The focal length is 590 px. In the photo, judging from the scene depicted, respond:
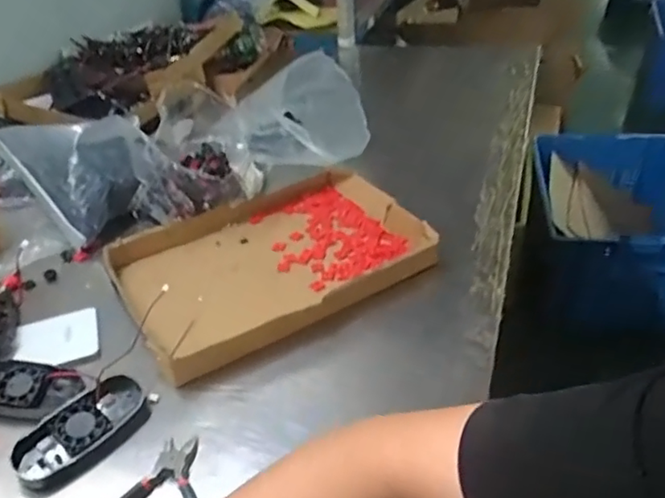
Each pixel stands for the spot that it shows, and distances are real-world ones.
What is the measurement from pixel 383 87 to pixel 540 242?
22.26 inches

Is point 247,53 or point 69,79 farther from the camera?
point 247,53

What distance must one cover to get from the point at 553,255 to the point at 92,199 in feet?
3.912

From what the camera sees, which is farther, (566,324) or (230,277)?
(566,324)

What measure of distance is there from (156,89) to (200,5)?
2.001 feet

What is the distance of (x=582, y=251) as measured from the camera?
154.6 centimetres

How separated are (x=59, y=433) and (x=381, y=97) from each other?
4.068 ft

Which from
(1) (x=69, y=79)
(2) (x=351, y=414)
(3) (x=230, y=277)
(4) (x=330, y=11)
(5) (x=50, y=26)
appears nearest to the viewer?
(2) (x=351, y=414)

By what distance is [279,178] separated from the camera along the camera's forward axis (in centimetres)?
89.4

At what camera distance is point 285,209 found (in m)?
0.773

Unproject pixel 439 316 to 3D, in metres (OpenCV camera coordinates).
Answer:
(0.104, 0.066, 0.585)

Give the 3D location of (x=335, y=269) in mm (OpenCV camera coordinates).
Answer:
(3, 23, 650)

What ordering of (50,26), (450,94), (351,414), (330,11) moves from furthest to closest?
(450,94)
(330,11)
(50,26)
(351,414)

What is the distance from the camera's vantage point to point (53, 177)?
763 mm

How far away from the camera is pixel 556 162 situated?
79.49 inches

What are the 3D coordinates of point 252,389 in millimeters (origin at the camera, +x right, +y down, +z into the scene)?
(-71, 125, 518)

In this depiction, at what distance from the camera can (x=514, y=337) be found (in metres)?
1.678

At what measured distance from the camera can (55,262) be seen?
700 mm

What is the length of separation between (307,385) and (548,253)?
1.179 m

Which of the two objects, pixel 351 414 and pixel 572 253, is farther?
pixel 572 253

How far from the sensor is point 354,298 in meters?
0.577

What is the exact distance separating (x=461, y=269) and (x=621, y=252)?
106.4cm

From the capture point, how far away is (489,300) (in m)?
0.603
